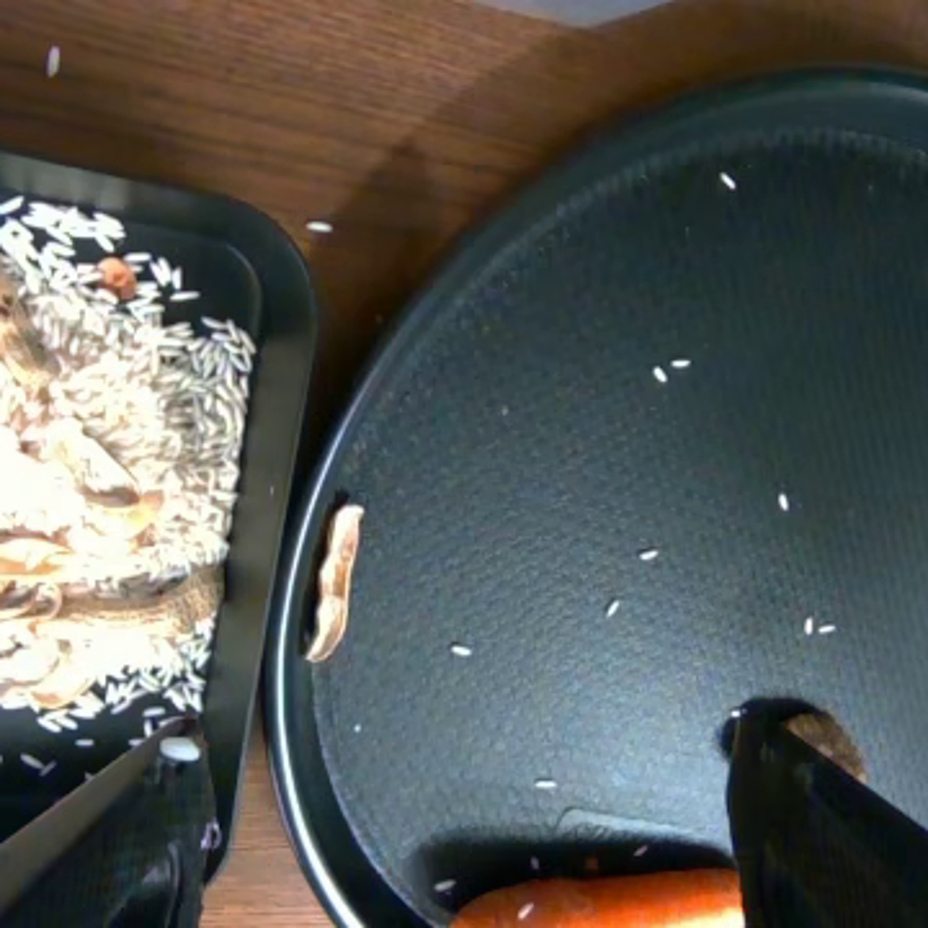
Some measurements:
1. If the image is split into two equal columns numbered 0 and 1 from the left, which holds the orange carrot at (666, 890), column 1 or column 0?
Column 1.
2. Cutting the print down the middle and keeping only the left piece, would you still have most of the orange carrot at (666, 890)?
No.
